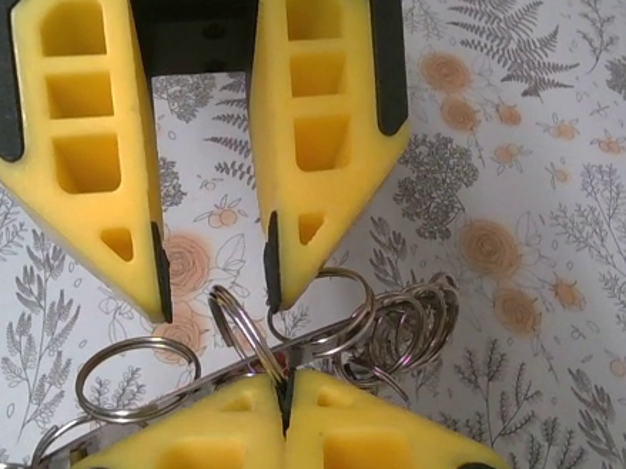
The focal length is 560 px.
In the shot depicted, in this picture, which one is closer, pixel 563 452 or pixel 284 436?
pixel 284 436

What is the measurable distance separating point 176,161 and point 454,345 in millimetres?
200

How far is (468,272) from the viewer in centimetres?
35.2

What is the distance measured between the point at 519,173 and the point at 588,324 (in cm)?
10.8

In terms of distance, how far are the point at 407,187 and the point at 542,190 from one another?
3.86 inches

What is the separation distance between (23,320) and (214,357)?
0.338 ft

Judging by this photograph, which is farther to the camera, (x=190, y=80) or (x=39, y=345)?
(x=190, y=80)

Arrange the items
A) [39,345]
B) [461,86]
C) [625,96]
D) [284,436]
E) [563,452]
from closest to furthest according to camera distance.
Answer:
[284,436] → [39,345] → [563,452] → [461,86] → [625,96]

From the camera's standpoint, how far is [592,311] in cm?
35.6

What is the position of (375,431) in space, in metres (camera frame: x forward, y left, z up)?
(0.074, -0.008, -0.025)

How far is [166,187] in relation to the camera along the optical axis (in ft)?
1.107

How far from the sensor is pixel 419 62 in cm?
42.6

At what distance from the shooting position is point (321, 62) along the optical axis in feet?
0.335

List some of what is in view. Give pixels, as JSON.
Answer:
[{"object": "keyring", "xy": [240, 327]}]

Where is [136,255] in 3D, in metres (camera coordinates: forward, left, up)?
(0.094, 0.030, -0.004)

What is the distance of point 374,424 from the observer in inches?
2.96

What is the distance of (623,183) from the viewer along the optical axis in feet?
1.338

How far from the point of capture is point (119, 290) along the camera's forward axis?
96 millimetres
